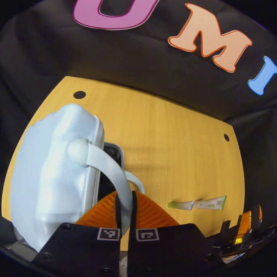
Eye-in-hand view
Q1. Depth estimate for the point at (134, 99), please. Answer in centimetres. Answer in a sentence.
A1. From the viewpoint of this photo, the point at (134, 99) is 41.6 cm away.

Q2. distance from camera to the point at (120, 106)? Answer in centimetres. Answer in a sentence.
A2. From the viewpoint of this photo, the point at (120, 106) is 38.4 cm away.

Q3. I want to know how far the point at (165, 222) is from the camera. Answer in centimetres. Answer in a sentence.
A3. The depth at the point at (165, 222) is 7.8 cm.

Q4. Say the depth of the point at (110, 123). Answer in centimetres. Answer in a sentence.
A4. From the lens, the point at (110, 123) is about 34.6 cm away.

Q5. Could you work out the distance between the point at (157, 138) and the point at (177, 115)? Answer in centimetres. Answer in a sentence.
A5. distance from the point at (157, 138) to the point at (177, 115) is roughly 13.9 cm

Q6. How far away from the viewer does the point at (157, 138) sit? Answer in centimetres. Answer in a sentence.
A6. Seen from the camera, the point at (157, 138) lies at a depth of 37.1 cm.

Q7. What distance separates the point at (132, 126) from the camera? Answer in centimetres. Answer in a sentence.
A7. The point at (132, 126) lies at roughly 36.0 cm from the camera.

